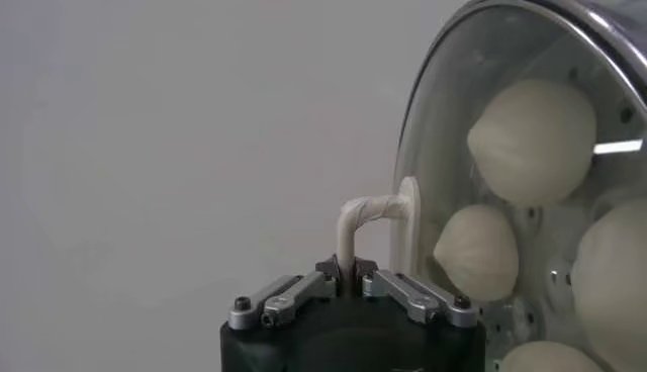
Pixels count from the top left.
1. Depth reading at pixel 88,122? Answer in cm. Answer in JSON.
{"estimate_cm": 51.1}
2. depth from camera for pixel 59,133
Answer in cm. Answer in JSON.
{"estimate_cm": 50.8}
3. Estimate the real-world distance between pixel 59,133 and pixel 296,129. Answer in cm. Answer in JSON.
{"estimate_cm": 36.6}
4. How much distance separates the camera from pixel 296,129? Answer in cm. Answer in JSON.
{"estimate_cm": 52.5}
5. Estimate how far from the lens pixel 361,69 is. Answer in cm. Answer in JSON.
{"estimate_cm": 52.8}
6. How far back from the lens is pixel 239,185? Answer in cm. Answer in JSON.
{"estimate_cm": 52.2}
